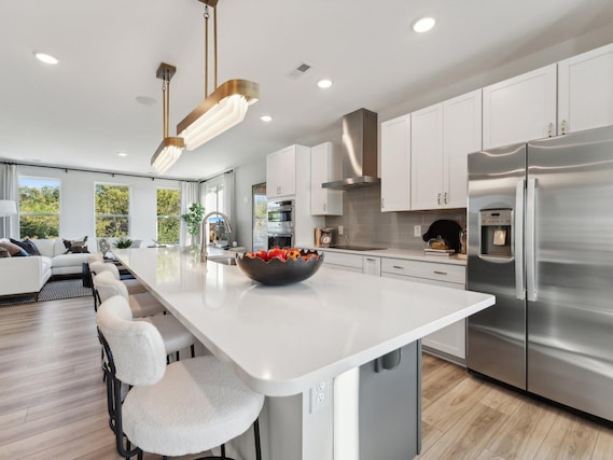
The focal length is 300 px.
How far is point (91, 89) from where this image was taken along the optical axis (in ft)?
9.90

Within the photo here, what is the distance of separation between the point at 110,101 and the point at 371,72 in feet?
9.17

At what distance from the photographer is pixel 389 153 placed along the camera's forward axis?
318 cm

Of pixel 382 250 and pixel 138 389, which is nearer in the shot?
pixel 138 389

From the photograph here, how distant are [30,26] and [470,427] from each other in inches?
148

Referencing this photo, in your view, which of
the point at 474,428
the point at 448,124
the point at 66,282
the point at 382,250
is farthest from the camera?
the point at 66,282

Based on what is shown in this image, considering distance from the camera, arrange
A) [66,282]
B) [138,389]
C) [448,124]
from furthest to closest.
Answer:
[66,282], [448,124], [138,389]

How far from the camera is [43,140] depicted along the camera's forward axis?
187 inches

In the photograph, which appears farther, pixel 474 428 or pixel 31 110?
pixel 31 110

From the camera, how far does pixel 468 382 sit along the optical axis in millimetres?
2190

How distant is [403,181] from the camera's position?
10.00 ft

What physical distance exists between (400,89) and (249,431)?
3089 mm

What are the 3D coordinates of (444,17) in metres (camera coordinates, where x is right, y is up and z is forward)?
(0.90, 1.39, 2.01)

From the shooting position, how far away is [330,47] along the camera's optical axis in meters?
2.33

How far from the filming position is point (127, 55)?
7.91 ft

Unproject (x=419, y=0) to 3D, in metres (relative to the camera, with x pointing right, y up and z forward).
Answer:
(0.69, 1.39, 1.85)

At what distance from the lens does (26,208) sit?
6.59 metres

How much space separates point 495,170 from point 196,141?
2090 mm

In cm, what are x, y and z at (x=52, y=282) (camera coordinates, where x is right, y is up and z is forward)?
(-478, -99, 564)

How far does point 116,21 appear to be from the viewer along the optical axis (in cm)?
201

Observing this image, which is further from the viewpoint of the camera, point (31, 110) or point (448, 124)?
point (31, 110)

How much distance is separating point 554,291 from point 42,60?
13.5 ft

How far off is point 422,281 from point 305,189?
6.96 feet
